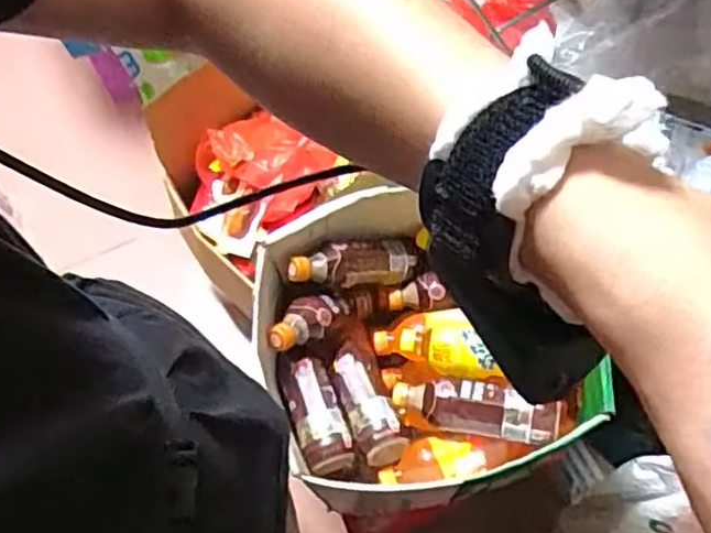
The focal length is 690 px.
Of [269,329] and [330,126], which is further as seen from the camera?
[269,329]

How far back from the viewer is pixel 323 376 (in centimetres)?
84.9

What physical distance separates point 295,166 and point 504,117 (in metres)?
1.061

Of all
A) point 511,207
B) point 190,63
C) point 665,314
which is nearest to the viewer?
point 665,314

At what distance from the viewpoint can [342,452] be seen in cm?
80.6

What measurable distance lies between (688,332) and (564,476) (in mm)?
1229

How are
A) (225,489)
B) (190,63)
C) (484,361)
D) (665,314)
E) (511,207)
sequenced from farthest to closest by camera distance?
(190,63) → (484,361) → (225,489) → (511,207) → (665,314)

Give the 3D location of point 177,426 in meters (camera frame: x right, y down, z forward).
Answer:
(-0.119, 0.107, 0.463)

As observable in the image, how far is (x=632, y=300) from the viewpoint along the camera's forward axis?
0.160m

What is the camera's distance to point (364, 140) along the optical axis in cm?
24.3

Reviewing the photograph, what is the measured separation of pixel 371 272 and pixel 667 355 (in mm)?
714

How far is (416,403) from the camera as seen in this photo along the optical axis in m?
0.803

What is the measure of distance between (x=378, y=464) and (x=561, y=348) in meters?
0.619

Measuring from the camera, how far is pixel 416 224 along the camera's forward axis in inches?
33.72

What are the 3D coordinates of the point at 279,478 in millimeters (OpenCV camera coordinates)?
(-64, 177, 578)

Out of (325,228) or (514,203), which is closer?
(514,203)

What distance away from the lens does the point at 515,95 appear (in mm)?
189

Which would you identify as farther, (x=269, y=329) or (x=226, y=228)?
(x=226, y=228)

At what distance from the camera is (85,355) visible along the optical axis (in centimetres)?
40.0

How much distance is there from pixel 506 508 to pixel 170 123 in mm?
968

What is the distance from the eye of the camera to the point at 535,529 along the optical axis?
4.240 feet

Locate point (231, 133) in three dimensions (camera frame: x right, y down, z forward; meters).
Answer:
(-0.222, -0.238, 1.241)

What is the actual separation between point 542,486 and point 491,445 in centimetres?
58.8
